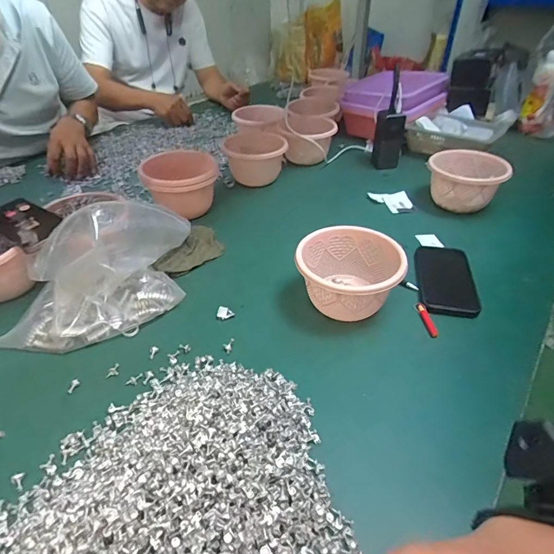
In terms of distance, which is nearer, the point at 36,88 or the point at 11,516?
the point at 11,516

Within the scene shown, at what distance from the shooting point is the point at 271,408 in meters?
0.392

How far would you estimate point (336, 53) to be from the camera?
7.819 feet

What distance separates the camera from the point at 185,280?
0.604 metres

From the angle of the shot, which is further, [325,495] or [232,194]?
[232,194]

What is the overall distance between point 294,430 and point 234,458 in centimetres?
7.8

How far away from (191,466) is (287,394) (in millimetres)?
135

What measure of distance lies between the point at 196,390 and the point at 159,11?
1248mm

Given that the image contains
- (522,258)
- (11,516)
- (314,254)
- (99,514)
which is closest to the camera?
(99,514)

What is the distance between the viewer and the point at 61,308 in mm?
492

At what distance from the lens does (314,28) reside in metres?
2.305

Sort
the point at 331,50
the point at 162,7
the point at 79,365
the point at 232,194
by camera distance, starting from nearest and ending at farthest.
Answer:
the point at 79,365 → the point at 232,194 → the point at 162,7 → the point at 331,50

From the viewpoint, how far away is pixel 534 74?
3.328 feet

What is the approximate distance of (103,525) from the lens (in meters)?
0.293

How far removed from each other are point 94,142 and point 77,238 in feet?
2.269

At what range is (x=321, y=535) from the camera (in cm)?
33.5

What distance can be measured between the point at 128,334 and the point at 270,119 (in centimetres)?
65.2

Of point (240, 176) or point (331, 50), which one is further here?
point (331, 50)

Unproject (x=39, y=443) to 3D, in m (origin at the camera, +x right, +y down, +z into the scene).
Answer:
(-0.255, 0.179, 0.408)

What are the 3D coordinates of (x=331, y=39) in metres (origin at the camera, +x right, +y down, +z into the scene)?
(0.336, -1.461, 2.328)

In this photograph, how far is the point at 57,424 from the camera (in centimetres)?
42.5

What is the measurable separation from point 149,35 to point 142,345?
46.76 inches

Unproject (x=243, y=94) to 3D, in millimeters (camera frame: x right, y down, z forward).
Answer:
(-103, -564, 1169)
